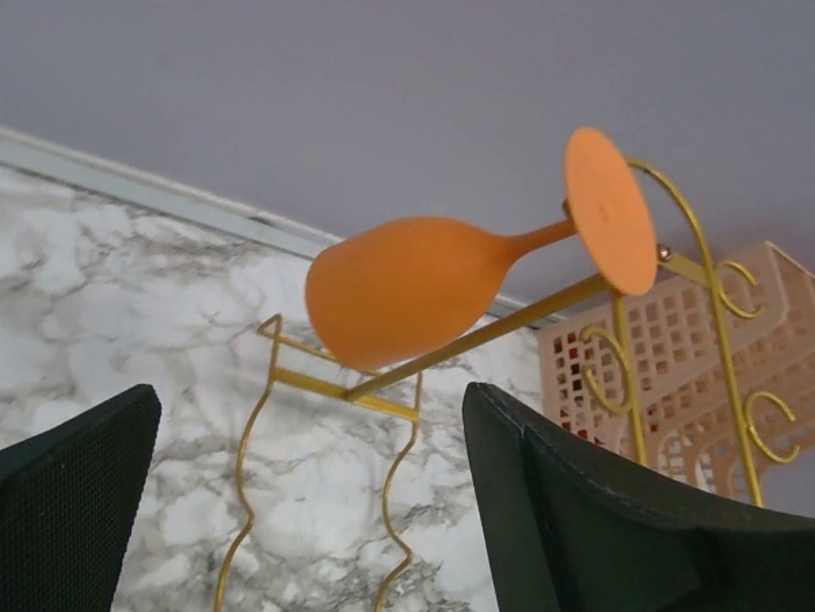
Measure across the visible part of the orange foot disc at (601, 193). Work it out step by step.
Physical size ≈ 7.4 cm
Endpoints: (576, 130), (641, 294)
Apparent size = √((641 − 576)² + (294 − 130)²) = 176 px
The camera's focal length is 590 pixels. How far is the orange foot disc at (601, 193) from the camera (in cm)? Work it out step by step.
Distance = focal length × physical size ÷ apparent size = 590 × 7.4 ÷ 176 = 24.8 cm
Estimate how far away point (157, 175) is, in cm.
52.8
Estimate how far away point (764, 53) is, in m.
0.395
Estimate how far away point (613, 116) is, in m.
0.454
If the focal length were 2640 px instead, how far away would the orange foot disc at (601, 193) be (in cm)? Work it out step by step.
Distance = focal length × physical size ÷ apparent size = 2640 × 7.4 ÷ 176 = 111.0 cm
